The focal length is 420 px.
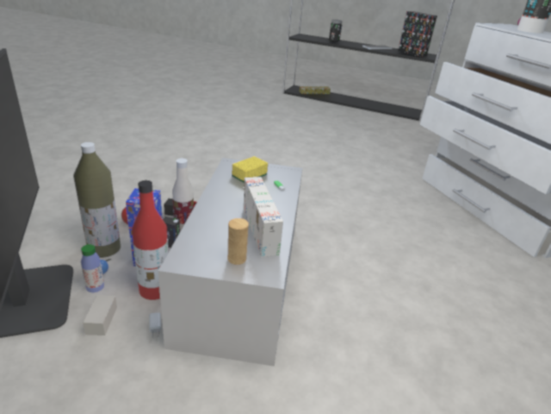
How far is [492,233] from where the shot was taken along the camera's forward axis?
140.3 cm

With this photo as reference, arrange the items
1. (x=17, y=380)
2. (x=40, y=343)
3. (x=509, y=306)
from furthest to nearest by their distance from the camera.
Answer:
(x=509, y=306) → (x=40, y=343) → (x=17, y=380)

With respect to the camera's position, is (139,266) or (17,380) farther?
(139,266)

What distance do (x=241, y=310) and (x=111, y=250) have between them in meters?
0.509

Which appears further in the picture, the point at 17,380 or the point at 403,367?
the point at 403,367

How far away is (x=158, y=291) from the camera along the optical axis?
100.9cm

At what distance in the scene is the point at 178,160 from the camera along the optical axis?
115.7 cm

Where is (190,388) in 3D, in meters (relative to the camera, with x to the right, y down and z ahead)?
(-0.167, 0.356, 0.822)

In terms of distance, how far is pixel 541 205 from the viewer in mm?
1281

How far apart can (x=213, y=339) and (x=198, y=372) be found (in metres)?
0.072

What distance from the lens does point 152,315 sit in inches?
37.46

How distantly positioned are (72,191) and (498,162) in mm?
1371

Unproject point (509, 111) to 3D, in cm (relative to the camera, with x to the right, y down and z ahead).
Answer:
(69.2, -28.2, 123.9)

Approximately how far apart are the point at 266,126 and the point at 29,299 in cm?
138.4

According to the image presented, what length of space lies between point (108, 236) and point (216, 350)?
45.4 cm

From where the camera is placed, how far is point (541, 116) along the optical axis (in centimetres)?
114.9

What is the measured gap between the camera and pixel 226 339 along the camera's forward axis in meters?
0.858

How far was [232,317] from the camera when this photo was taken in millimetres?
824

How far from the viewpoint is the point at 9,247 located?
0.849 m

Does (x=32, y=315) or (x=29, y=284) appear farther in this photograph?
(x=29, y=284)

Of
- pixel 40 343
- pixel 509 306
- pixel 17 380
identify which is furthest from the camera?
pixel 509 306

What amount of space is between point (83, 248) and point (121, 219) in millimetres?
330

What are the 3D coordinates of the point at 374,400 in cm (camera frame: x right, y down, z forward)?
(19.6, 38.4, 83.2)
